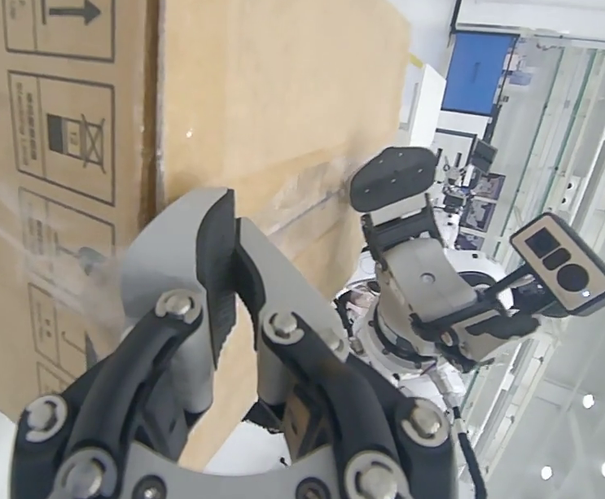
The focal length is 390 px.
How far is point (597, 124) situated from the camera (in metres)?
5.628

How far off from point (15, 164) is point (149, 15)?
0.075m

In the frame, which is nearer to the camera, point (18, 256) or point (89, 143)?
point (89, 143)

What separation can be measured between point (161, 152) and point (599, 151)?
695.0cm

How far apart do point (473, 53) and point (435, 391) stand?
672.8 centimetres

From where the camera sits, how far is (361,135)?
0.256 metres

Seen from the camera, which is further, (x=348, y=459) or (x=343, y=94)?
(x=343, y=94)

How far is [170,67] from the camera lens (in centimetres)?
8.6

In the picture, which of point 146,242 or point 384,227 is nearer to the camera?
point 146,242

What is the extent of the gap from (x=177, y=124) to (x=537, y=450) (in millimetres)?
7296

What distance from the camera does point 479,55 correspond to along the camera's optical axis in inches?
230.76

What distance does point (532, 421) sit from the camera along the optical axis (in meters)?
6.063

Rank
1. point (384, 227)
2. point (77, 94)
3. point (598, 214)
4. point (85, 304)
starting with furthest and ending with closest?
point (598, 214)
point (384, 227)
point (85, 304)
point (77, 94)

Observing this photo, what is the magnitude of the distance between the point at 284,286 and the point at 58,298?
85 mm

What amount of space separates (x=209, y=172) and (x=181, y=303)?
0.047 metres

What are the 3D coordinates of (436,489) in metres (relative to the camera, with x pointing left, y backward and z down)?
(-0.021, -0.069, 0.039)

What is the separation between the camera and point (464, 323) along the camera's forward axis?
24.1cm

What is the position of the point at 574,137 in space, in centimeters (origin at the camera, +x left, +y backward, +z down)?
(-371.8, -581.3, -154.3)

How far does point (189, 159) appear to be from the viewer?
0.105 m

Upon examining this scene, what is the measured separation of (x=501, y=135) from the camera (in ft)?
20.591

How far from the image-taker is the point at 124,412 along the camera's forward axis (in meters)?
0.067

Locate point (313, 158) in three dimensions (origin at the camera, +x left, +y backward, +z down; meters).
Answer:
(-0.006, -0.194, -0.045)

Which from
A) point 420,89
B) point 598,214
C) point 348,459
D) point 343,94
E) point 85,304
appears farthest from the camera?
point 598,214
